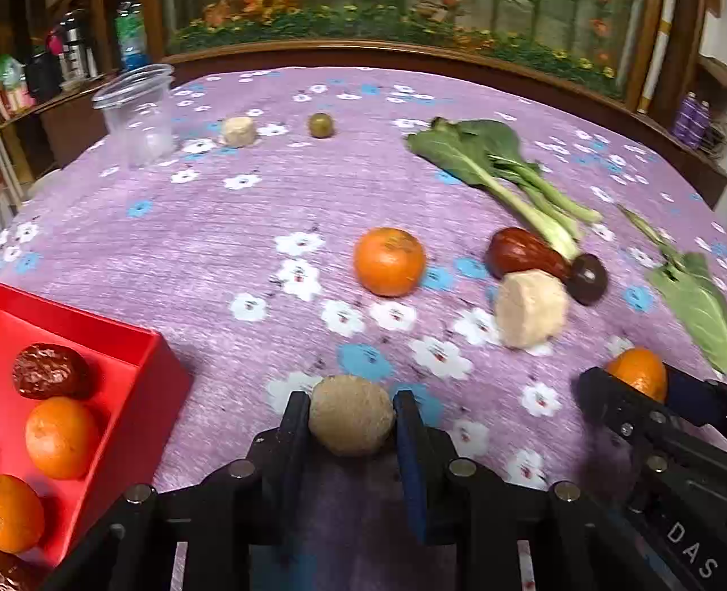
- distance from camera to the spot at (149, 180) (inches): 9.5
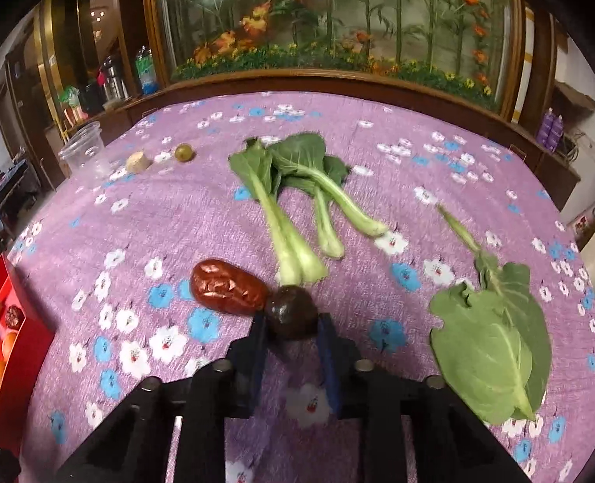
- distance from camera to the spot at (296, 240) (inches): 5.9
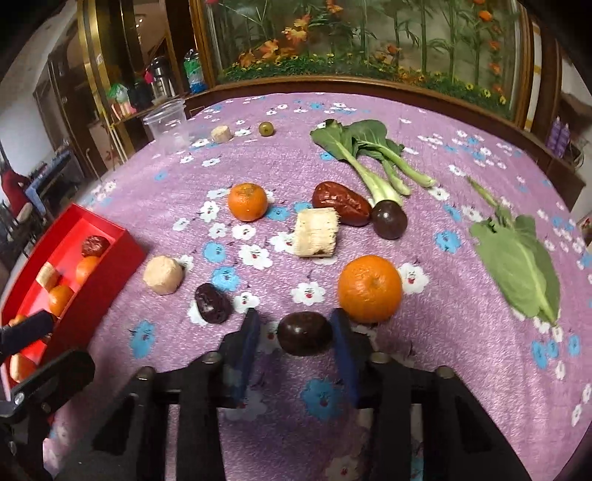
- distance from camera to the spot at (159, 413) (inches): 2.1
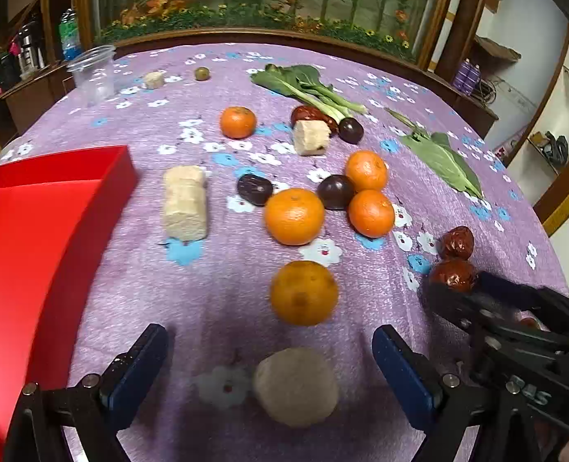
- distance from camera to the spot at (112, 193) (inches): 5.4
